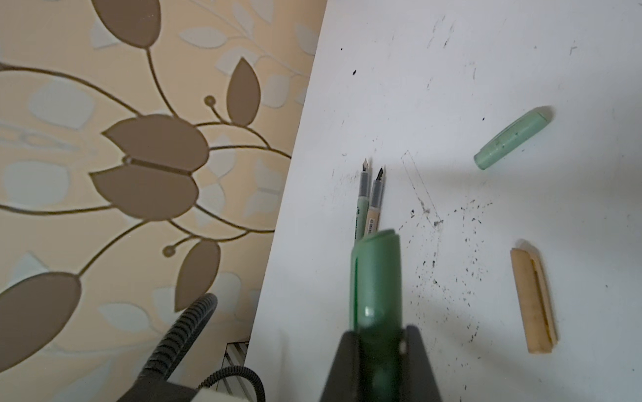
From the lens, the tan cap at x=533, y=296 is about 7.6 inches away.
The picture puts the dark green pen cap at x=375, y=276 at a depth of 3.6 inches.
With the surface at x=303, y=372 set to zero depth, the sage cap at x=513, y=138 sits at -7.9 inches.
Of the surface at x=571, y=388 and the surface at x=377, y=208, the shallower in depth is the surface at x=571, y=388.
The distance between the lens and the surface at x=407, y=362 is 3.3 inches.
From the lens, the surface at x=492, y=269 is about 9.0 inches away.
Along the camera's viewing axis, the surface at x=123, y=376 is 22.4 inches out.
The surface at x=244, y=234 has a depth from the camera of 24.6 inches.
